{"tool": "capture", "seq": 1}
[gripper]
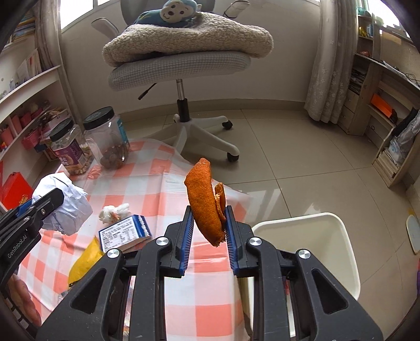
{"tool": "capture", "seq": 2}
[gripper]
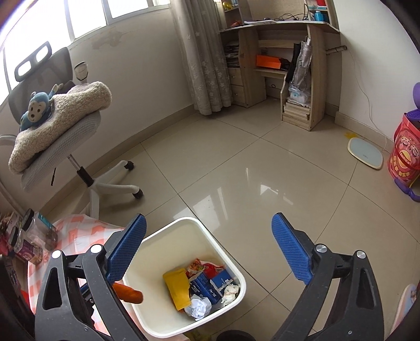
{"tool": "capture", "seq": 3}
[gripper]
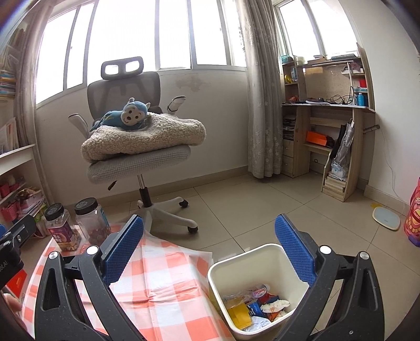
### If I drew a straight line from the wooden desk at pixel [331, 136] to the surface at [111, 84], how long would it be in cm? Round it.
189

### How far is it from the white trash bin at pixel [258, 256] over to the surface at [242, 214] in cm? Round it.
62

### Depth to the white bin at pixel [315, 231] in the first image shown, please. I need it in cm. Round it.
29

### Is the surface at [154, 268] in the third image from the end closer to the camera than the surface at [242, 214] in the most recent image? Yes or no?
Yes.

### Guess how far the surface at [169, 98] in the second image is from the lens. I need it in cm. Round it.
126

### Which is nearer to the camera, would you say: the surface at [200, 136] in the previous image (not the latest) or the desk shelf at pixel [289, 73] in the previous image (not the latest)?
desk shelf at pixel [289, 73] in the previous image (not the latest)

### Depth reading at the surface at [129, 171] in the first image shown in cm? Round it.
39

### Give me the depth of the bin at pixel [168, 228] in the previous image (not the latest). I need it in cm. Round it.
34

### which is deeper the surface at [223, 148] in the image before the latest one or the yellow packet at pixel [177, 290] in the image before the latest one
surface at [223, 148] in the image before the latest one

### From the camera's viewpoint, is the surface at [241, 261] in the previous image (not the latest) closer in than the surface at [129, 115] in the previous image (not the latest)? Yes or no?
Yes.

